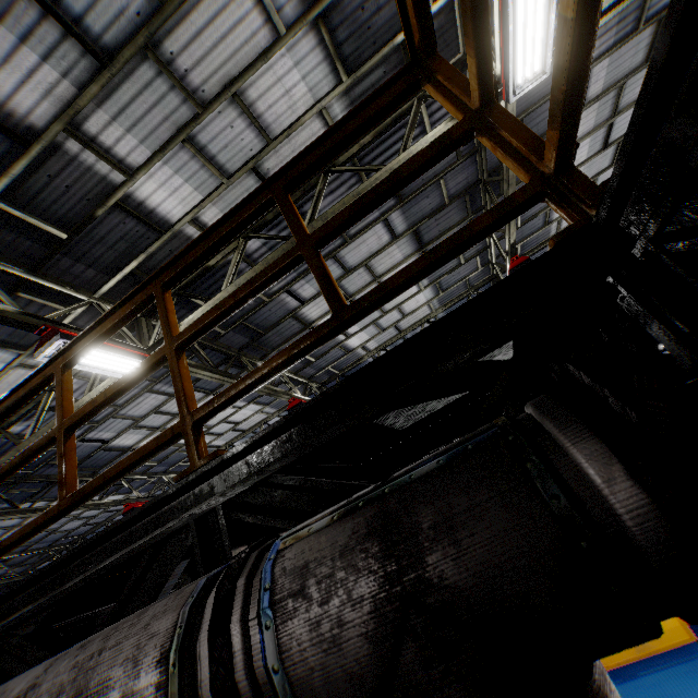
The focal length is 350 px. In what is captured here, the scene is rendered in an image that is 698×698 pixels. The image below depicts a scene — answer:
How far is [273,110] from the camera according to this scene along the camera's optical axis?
5.15 m

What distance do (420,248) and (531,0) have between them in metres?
5.43

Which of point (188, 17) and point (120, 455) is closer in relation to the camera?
point (188, 17)

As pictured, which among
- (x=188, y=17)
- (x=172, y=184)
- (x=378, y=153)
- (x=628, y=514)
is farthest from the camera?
(x=378, y=153)

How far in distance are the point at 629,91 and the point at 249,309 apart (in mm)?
9931

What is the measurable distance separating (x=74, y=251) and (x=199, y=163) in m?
2.51

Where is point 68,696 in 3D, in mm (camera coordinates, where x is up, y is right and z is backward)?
(-1003, -811, -1008)

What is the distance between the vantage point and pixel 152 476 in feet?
46.2

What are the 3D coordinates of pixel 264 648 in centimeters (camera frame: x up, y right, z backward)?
(-68, -19, -79)

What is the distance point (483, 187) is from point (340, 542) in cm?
899

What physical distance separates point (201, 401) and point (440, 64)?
11.1 meters

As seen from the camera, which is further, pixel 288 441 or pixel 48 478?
pixel 48 478

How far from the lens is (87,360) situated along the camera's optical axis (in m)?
5.66

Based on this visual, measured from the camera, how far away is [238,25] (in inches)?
167

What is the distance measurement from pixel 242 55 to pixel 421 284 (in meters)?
7.39

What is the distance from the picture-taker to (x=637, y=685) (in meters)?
5.54

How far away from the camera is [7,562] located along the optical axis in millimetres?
15641

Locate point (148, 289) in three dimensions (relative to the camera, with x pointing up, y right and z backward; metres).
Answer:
(0.39, -1.31, -2.28)

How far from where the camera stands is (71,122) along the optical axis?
171 inches

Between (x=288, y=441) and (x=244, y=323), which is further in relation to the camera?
(x=244, y=323)

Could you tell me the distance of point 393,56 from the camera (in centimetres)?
521

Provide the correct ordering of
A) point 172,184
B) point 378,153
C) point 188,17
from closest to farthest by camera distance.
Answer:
point 188,17
point 172,184
point 378,153

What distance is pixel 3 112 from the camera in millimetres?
4023
